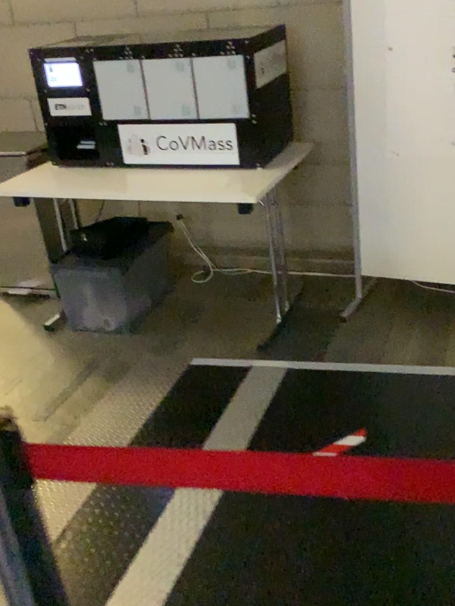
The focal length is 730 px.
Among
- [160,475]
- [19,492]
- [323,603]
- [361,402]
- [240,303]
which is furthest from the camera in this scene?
[240,303]

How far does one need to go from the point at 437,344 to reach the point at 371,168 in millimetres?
787

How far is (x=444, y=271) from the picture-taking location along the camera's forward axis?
122 inches

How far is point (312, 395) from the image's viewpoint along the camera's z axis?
2.59 metres

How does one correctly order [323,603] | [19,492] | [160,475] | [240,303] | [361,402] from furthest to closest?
1. [240,303]
2. [361,402]
3. [323,603]
4. [19,492]
5. [160,475]

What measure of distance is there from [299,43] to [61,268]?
1578mm

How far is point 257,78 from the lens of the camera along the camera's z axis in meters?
3.02

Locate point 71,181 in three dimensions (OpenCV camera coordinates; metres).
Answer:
(-0.67, -0.52, 3.13)

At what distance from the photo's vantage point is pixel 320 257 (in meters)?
3.77

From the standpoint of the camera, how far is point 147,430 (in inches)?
102

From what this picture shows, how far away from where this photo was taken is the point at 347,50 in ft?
10.1

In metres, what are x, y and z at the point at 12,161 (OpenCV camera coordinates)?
(-1.27, -0.84, 4.34)

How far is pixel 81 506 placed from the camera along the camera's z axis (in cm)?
228

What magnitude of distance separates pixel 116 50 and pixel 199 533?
195 cm

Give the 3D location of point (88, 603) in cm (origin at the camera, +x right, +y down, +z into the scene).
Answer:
(-35, 76, 193)

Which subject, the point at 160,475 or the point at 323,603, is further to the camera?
the point at 323,603

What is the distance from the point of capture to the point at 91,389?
292 cm

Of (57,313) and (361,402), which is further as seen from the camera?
(57,313)

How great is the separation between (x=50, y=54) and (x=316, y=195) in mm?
1537

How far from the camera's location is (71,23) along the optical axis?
153 inches

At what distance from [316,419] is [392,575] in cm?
67

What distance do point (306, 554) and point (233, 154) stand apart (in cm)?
165
